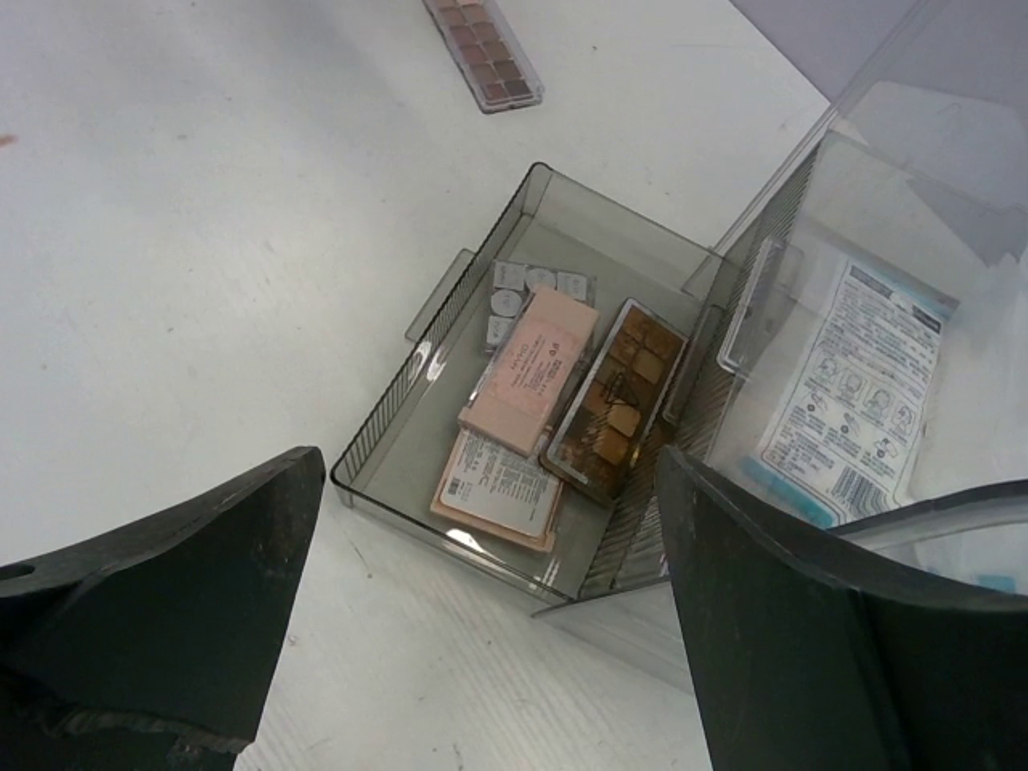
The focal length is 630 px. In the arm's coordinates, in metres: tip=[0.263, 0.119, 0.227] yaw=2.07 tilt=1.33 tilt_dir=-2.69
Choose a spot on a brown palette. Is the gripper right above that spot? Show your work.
Brown palette: pixel (501, 79)
Going straight down, the gripper lands at: (419, 589)
Error right in the picture ≈ 0.032 m
Error up in the picture ≈ 0.379 m
Picture right, in the arm's axes = (cos(yaw), sin(yaw)) = (cos(2.07), sin(2.07)) = (-0.479, 0.878)
Picture up, in the arm's axes = (-sin(yaw), cos(yaw)) = (-0.878, -0.479)
Move = error right · picture right + error up · picture up = 0.032 · (-0.479, 0.878) + 0.379 · (-0.878, -0.479) = (-0.348, -0.153) m
Target = tip + move = (0.263, 0.119) + (-0.348, -0.153) = (-0.085, -0.034) m
Distance to move = √((-0.348)² + (-0.153)²) = 0.380 m
Lined up (within 0.02 m)? 0.380 ≥ 0.02, so no
